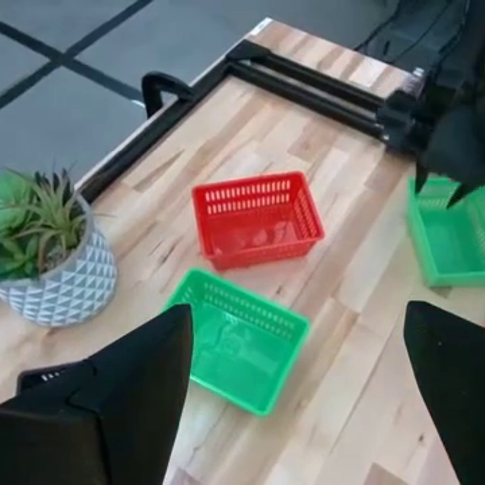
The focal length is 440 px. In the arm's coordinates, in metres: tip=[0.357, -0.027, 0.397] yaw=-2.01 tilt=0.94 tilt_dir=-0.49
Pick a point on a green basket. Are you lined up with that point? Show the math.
Green basket: pixel (249, 332)
Spot straight below the gripper: (244, 484)
Gap right in the picture ≈ 0.004 m
Gap up in the picture ≈ 0.164 m
Picture right, in the arm's axes = (cos(yaw), sin(yaw)) = (cos(-2.01), sin(-2.01)) = (-0.425, -0.905)
Picture up, in the arm's axes = (-sin(yaw), cos(yaw)) = (0.905, -0.425)
Move = gap right × picture right + gap up × picture up = 0.004 × (-0.425, -0.905) + 0.164 × (0.905, -0.425) = (0.147, -0.073) m
New position = tip + move = (0.357, -0.027) + (0.147, -0.073) = (0.504, -0.100) m
Distance to move = √(0.147² + (-0.073)²) = 0.164 m
Lined up (within 0.02 m)? 0.164 ≥ 0.02, so no
